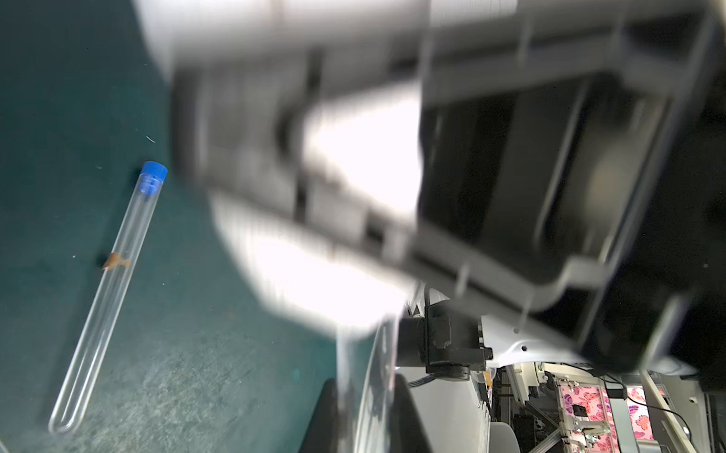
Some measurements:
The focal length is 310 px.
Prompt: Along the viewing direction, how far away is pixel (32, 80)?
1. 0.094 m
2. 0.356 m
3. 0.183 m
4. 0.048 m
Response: 3

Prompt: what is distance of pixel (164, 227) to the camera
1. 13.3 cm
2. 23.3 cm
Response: 2

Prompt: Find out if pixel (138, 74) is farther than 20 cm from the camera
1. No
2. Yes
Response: 2

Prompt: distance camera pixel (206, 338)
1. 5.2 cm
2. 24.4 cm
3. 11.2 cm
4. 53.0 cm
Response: 2

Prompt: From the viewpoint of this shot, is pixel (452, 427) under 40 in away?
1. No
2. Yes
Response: 2

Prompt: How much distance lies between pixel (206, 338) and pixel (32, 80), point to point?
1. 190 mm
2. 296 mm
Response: 1

